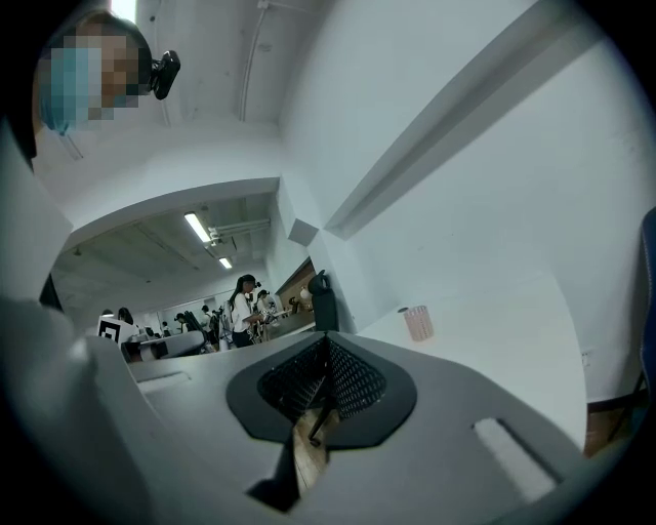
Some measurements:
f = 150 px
Operator: Can you tell if the surface at x=278, y=157 is closer to the camera than the surface at x=422, y=137? Write 1 for yes and 0 for no.
Robot: 0
Operator: Has the surface at x=292, y=200 got more than 0.8 meters of space between it and the camera? Write 1 for yes and 0 for no.
Robot: 1
Operator: Is it more than 5 meters from the camera to the surface at x=300, y=278? Write 1 for yes and 0 for no.
Robot: 0
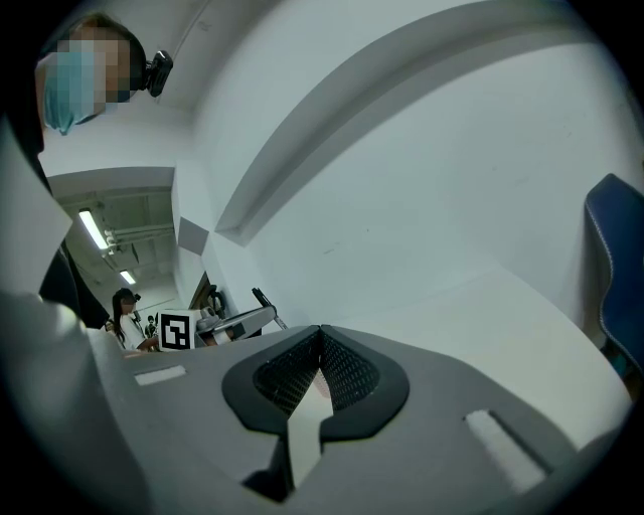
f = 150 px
Operator: Can you tell if the surface at x=362, y=213 is closer to the camera than the surface at x=254, y=345? Write 1 for yes and 0 for no.
Robot: 0
Operator: Has the surface at x=358, y=290 got more than 1 meter of space between it and the camera? Write 1 for yes and 0 for no.
Robot: 0
Operator: Is it more than 0.31 meters from the camera to the surface at x=399, y=309? Write 1 for yes and 0 for no.
Robot: 1
